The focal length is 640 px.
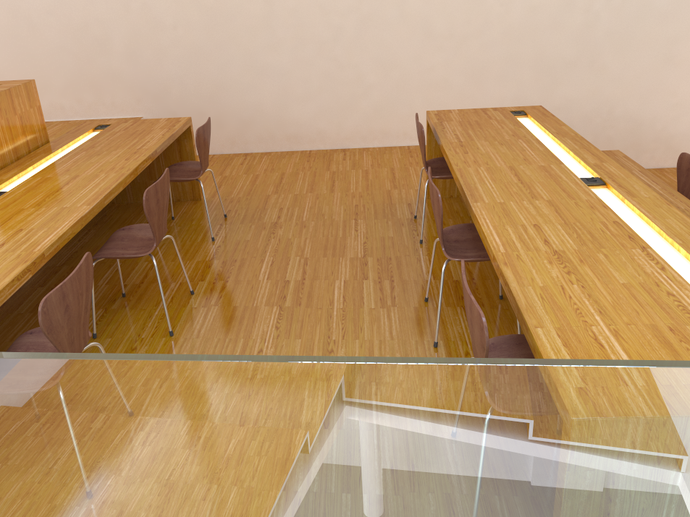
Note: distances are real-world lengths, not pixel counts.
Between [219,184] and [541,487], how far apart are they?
4033 millimetres

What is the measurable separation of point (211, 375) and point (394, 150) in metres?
4.56

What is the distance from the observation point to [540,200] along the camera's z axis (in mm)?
2602

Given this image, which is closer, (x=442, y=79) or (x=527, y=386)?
(x=527, y=386)

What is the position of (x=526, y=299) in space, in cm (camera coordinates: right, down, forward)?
(53, 12, 186)

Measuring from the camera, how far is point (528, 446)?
136cm

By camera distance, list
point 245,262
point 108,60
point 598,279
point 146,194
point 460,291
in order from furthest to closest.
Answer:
1. point 108,60
2. point 245,262
3. point 460,291
4. point 146,194
5. point 598,279

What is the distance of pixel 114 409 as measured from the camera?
143cm

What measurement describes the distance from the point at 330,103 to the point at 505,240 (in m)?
3.72

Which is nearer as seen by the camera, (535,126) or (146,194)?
(146,194)

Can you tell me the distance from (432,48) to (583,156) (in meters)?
2.69

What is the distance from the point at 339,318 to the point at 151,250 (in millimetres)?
909

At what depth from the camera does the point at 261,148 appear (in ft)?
19.2

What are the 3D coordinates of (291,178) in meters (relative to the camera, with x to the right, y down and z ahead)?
(-0.42, -0.63, 5.07)

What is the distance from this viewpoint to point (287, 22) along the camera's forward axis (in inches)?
212

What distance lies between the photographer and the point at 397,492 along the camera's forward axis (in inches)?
57.0

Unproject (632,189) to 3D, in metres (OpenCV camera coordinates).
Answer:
(1.19, -0.29, 2.67)

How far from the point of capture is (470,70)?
553 centimetres

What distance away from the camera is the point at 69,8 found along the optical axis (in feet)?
17.6

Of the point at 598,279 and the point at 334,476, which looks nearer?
the point at 334,476

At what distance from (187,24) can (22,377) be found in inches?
182

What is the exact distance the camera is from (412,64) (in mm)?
5521

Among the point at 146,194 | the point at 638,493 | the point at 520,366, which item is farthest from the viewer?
the point at 146,194
